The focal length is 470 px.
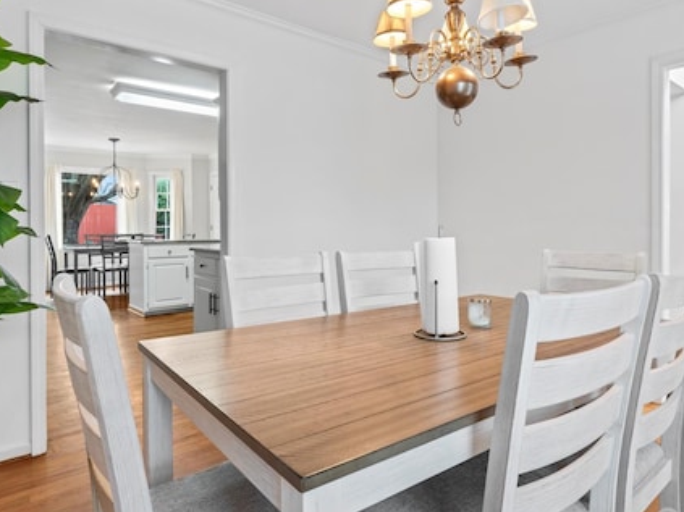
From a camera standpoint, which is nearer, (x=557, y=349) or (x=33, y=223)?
(x=557, y=349)

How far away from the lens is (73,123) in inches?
249

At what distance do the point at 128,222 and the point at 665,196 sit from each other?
28.9ft

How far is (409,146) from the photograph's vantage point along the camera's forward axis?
3926mm

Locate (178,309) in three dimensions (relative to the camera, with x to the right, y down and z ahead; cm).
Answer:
(-198, 64, 601)

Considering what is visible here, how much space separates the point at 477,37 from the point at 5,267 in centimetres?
231

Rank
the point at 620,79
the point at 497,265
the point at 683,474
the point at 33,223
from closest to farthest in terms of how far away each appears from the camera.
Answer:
1. the point at 683,474
2. the point at 33,223
3. the point at 620,79
4. the point at 497,265

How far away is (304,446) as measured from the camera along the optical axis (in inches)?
31.1

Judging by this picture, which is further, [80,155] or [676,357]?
[80,155]

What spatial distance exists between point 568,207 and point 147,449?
2.96 metres

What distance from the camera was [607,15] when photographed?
111 inches

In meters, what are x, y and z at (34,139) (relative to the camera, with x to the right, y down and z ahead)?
(-1.44, -0.56, 2.32)

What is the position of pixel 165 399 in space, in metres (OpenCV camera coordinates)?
(-0.48, 0.39, 1.37)

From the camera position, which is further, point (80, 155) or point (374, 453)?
point (80, 155)

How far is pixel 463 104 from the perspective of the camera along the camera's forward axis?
5.36 feet

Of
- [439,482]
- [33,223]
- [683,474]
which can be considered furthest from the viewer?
[33,223]

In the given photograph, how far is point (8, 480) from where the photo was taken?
2.20 m

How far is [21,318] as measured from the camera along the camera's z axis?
2.37m

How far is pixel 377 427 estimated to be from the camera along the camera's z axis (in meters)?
0.85

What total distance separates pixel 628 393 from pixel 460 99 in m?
1.08

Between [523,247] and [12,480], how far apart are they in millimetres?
3246

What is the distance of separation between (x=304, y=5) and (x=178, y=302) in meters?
4.13

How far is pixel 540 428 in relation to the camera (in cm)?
82
